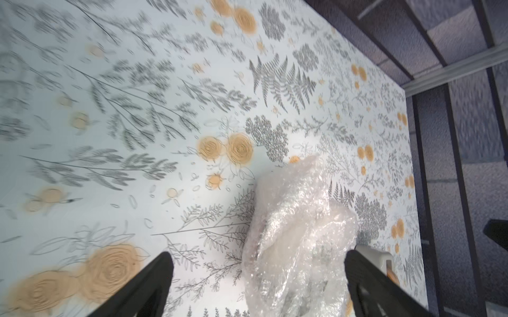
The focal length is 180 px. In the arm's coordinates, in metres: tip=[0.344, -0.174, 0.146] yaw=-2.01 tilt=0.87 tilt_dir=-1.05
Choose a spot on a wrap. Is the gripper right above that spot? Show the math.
Wrap: at (296, 233)
Going straight down, the gripper lands at: (192, 227)
Gap right in the image ≈ 0.086 m
Gap up in the image ≈ -0.005 m
Image right, in the arm's axes = (cos(yaw), sin(yaw)) = (cos(-2.01), sin(-2.01)) = (-0.425, -0.905)
Image up, in the arm's axes = (-sin(yaw), cos(yaw)) = (0.905, -0.425)
Move = gap right * image right + gap up * image up = 0.086 * (-0.425, -0.905) + (-0.005) * (0.905, -0.425) = (-0.041, -0.076) m
Target = tip + move = (0.344, -0.174) + (-0.041, -0.076) = (0.303, -0.250) m
Length of the move = sqrt((-0.041)^2 + (-0.076)^2) = 0.086 m
Lined up (within 0.02 m)? 0.086 >= 0.02, so no
